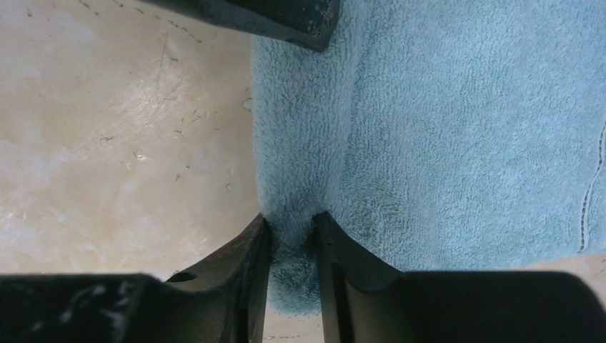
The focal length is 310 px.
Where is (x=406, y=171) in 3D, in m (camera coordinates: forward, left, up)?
(0.145, -0.048, 0.001)

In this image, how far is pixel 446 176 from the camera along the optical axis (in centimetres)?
14.9

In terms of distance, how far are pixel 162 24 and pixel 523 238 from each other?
0.673 feet

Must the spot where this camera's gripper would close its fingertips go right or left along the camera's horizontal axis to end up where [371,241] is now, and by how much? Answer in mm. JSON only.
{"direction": "right", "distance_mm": 38}

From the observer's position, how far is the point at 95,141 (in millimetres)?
124

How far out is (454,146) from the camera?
0.14 m

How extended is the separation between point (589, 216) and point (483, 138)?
0.09 meters

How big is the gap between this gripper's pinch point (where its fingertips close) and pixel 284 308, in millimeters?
47

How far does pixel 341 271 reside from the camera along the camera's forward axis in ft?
0.26

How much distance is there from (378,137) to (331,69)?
3.8 centimetres

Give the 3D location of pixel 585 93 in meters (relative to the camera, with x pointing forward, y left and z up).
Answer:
(0.148, -0.137, 0.039)

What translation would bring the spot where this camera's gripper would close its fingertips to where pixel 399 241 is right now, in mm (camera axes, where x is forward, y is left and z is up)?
(5, -52, -14)

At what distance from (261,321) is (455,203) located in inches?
4.26

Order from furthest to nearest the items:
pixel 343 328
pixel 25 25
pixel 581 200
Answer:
pixel 581 200
pixel 25 25
pixel 343 328

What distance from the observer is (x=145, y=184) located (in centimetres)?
13.4

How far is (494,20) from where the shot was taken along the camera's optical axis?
0.13 meters

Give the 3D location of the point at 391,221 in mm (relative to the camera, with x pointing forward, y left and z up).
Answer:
(151, -43, -23)

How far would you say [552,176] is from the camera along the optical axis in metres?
0.16

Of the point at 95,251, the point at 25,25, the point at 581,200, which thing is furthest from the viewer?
the point at 581,200

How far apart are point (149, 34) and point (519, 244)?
20.8cm

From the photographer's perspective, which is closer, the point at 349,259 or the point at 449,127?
the point at 349,259

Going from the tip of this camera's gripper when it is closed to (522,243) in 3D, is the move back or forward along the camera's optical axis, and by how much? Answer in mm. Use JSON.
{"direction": "forward", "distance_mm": 21}

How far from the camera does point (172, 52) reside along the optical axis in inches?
4.73

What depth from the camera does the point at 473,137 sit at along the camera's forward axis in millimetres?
144

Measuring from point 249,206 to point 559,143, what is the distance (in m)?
0.16

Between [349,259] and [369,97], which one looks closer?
[349,259]

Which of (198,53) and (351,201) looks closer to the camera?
(198,53)
